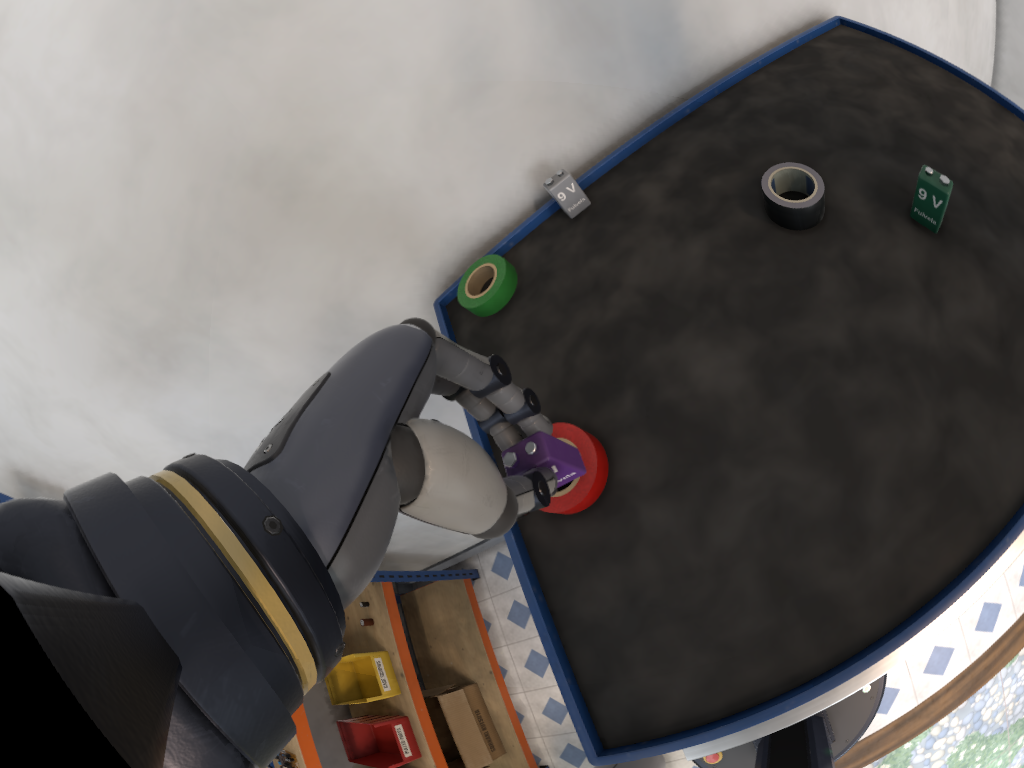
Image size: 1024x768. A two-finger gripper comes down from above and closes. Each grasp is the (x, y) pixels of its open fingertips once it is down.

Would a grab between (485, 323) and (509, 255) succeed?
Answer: Yes

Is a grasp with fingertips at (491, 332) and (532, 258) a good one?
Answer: No

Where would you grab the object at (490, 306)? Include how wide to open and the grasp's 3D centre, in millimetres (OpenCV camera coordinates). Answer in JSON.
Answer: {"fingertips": [[465, 320], [516, 256]], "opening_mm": 83, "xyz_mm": [-22, -97, 381]}

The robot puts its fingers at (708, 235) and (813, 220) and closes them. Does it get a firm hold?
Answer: No

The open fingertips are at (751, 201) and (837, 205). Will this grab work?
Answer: Yes

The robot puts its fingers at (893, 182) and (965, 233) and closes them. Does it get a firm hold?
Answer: Yes

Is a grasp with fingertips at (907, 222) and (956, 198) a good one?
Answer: Yes

